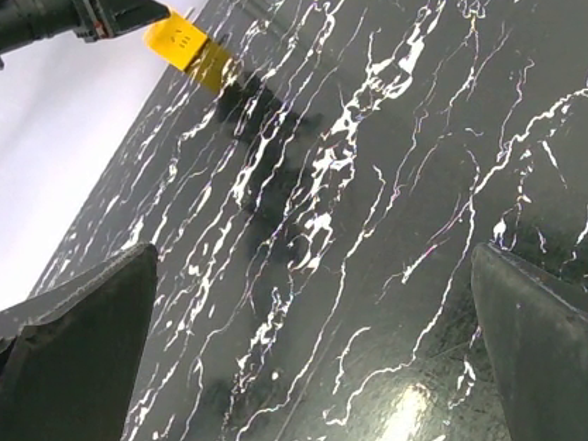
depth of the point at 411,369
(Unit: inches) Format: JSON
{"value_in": 10.7}
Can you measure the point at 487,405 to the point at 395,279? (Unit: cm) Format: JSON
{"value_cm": 8.7}
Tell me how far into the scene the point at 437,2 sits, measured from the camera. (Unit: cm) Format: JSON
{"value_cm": 39.0}
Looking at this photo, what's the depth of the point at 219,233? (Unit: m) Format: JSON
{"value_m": 0.475}
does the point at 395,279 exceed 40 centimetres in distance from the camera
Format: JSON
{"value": false}
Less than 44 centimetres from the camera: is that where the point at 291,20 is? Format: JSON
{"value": false}
